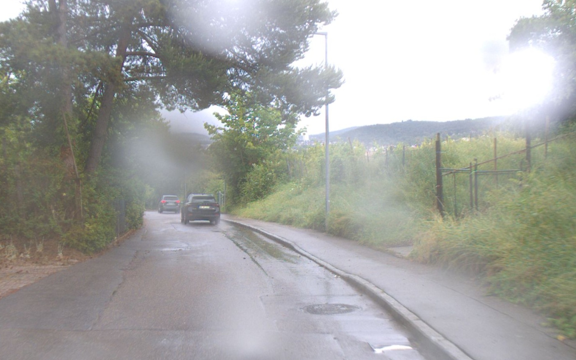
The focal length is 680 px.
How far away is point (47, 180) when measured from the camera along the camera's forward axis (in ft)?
49.1

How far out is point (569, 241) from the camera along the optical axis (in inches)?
306

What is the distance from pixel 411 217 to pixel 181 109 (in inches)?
299

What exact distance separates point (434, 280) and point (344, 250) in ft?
20.9

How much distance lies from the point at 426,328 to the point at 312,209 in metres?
21.1

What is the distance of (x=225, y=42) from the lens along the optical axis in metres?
15.5

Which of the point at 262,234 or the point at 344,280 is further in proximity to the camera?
the point at 262,234

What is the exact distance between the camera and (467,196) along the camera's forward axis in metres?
18.1

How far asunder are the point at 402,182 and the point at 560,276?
1313 cm

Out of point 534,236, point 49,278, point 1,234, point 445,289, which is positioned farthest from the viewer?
point 1,234

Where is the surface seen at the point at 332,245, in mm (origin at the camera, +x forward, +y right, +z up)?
(17725, 1155, -1621)

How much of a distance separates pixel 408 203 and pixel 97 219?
812cm

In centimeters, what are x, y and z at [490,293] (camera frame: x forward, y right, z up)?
(854, 250, -133)

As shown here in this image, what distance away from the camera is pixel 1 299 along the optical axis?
906cm

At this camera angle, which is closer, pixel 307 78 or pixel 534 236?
pixel 534 236

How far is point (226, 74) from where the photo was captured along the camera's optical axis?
18.7 metres

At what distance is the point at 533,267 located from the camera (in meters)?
7.58

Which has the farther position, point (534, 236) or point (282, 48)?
point (282, 48)

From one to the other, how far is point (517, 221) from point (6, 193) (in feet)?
34.7

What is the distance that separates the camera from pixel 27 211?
1485 centimetres

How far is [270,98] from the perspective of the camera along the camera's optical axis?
17.2 metres

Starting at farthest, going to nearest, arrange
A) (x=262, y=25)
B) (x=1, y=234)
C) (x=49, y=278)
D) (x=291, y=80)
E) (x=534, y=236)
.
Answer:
(x=291, y=80), (x=262, y=25), (x=1, y=234), (x=49, y=278), (x=534, y=236)

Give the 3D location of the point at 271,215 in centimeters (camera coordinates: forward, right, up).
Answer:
(3265, -80, -160)
